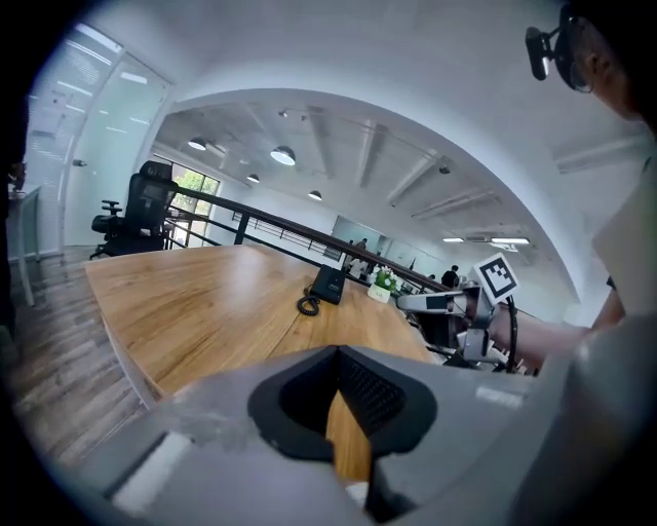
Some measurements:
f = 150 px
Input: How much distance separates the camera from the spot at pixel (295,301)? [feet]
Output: 1.6
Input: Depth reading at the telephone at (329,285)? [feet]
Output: 2.0
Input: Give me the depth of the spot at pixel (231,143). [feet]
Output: 11.4
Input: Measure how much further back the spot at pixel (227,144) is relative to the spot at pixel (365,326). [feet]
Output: 9.5
